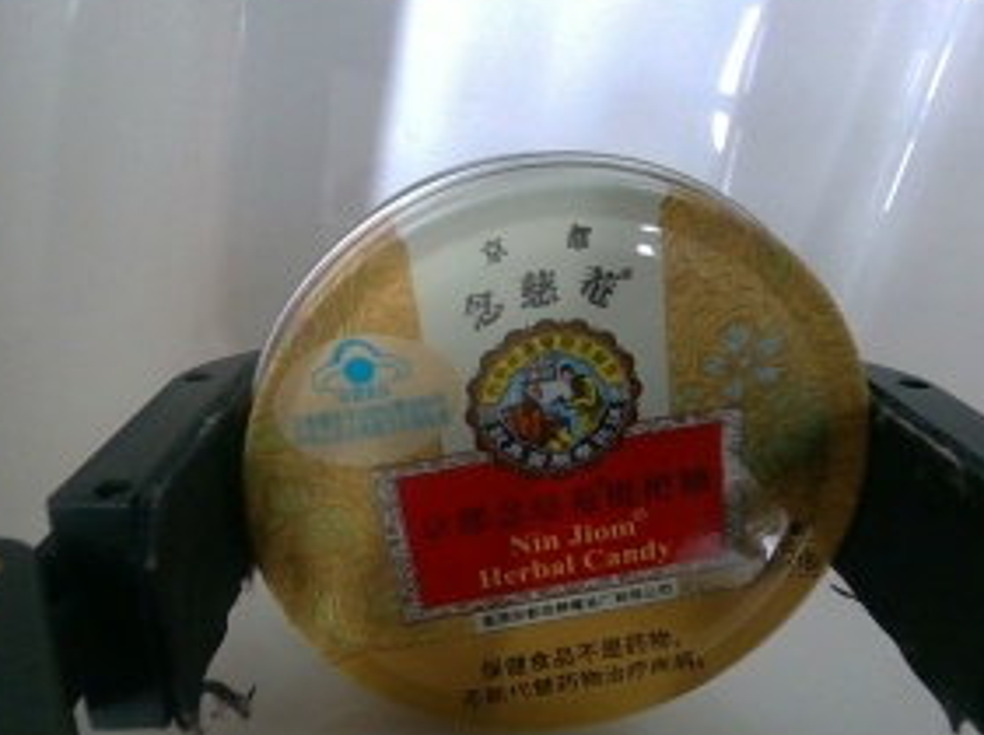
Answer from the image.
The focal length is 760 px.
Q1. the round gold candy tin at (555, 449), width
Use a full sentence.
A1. The estimated width of the round gold candy tin at (555, 449) is 6.7cm.

